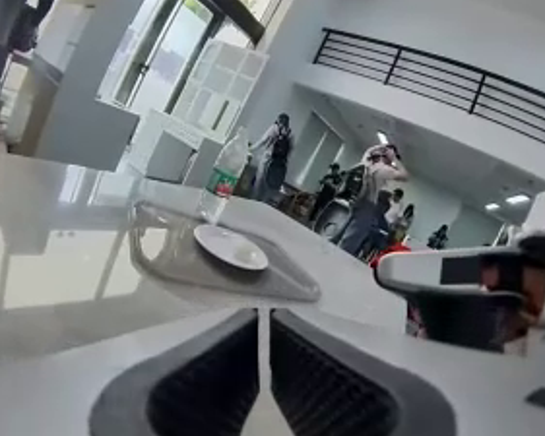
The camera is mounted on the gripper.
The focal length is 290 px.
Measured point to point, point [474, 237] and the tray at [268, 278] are 25 ft apart.
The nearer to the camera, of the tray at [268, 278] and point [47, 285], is point [47, 285].
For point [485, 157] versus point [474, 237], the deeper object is point [474, 237].
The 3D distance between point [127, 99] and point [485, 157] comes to 18 ft.
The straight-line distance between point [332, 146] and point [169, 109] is 15 ft.
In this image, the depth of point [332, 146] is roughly 23 ft.
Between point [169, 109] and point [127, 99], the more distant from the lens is point [169, 109].
